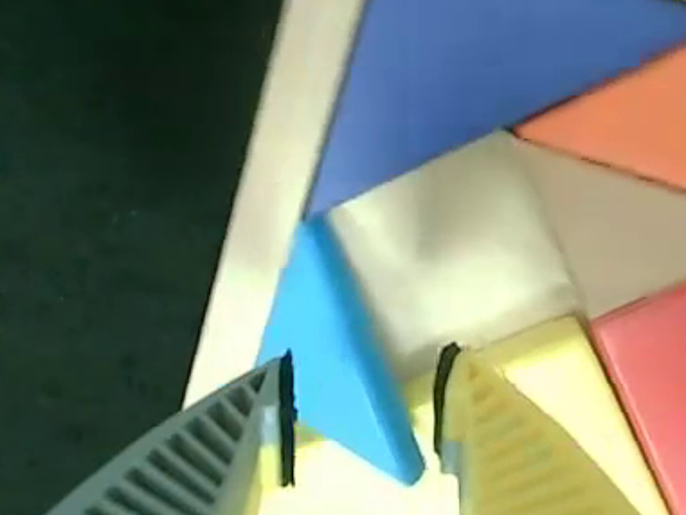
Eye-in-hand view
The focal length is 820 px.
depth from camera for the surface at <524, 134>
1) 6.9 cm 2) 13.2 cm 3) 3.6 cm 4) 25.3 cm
2)
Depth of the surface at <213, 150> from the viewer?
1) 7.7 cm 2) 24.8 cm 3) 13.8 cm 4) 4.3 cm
3)
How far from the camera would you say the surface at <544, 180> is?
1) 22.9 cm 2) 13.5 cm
2)
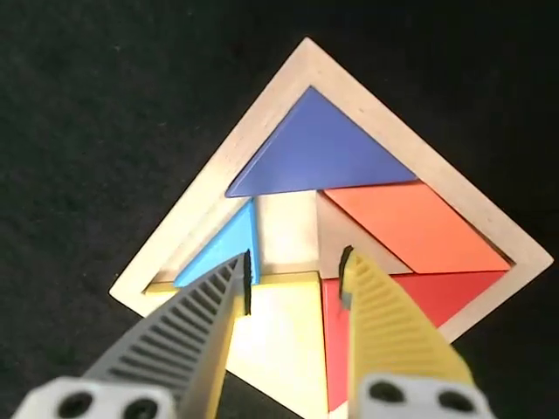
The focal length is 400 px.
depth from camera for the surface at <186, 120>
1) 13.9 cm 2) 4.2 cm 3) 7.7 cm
1)
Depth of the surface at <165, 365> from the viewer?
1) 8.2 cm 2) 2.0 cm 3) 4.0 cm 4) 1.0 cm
1)
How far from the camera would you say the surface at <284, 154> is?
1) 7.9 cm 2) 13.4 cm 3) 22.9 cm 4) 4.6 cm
2)
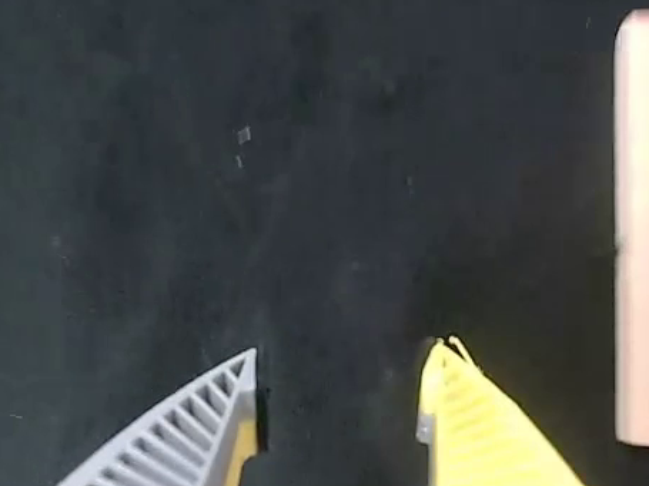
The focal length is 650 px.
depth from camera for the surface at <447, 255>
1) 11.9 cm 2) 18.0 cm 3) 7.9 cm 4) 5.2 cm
2)
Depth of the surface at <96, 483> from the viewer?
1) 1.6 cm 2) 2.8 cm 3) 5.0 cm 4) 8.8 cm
4)
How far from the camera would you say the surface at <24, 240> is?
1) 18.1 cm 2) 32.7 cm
1)
